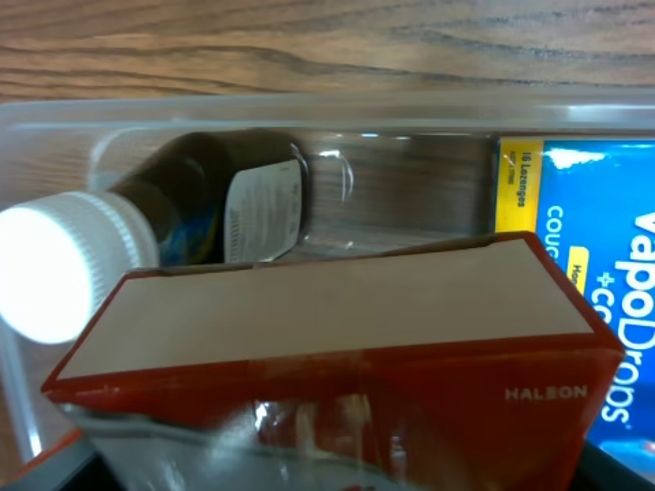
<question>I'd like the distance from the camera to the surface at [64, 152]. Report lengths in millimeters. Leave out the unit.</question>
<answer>220</answer>
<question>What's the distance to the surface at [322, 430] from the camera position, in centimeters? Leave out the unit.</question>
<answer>5.5</answer>
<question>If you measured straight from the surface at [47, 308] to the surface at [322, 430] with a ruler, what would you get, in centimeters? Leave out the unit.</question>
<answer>6.7</answer>
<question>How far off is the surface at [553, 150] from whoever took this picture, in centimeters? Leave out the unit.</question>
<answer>12.9</answer>
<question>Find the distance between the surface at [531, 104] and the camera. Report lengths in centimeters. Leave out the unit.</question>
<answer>15.7</answer>
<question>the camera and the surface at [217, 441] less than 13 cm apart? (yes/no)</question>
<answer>Yes.</answer>
